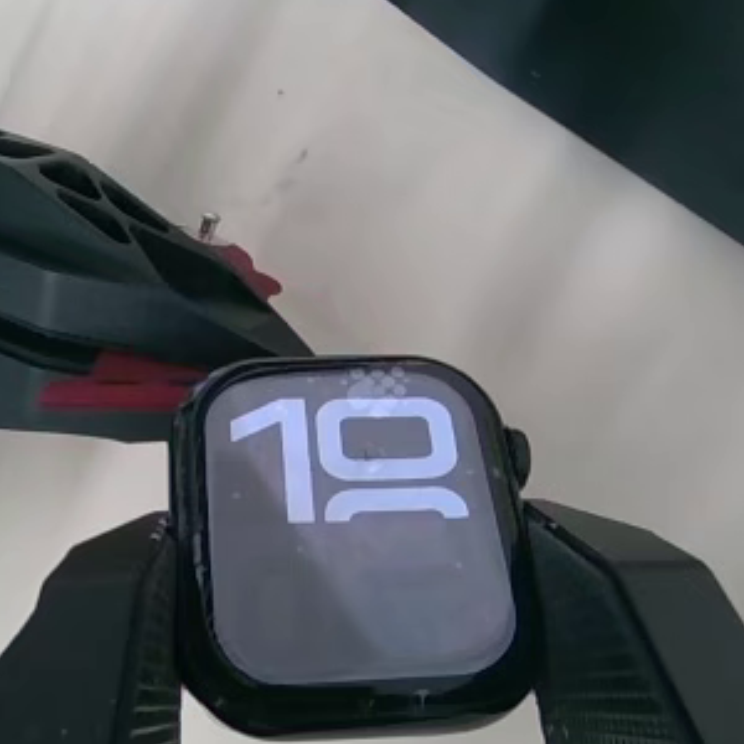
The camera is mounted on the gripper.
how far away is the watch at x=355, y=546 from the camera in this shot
Approx. 91 mm.
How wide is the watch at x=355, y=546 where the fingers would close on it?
Approx. 33 mm.
